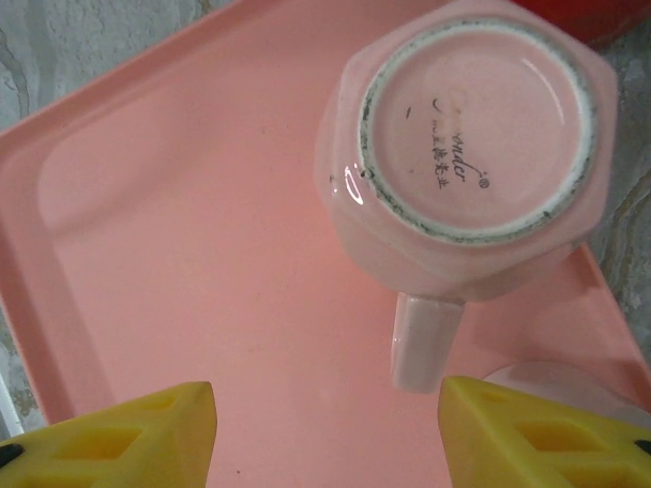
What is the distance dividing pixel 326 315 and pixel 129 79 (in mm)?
156

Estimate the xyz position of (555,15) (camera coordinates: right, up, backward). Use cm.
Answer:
(8.7, 8.6, -15.6)

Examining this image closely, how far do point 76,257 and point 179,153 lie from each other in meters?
0.079

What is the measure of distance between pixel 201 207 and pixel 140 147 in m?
0.046

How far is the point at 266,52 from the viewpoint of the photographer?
206 millimetres

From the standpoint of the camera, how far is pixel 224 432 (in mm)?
207

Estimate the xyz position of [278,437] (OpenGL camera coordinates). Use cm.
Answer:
(-2.3, -9.4, -20.3)

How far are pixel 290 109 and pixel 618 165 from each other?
15.3cm

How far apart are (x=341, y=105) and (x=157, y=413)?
0.070m

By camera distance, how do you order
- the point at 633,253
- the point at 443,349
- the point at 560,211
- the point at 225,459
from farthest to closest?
the point at 225,459, the point at 633,253, the point at 443,349, the point at 560,211

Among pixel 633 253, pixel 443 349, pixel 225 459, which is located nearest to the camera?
pixel 443 349

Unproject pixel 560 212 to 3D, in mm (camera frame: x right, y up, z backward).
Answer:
(47, 6, -83)

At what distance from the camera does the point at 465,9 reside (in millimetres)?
85

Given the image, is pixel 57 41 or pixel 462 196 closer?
pixel 462 196

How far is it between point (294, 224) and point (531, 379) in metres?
0.128

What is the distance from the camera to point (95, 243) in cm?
21.8

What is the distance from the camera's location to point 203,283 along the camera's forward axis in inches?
8.26

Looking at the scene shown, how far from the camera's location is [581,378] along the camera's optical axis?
18.2 centimetres

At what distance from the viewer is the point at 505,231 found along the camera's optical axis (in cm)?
8.5

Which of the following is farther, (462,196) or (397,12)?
(397,12)

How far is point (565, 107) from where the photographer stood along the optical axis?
8.1cm

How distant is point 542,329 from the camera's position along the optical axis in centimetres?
18.7
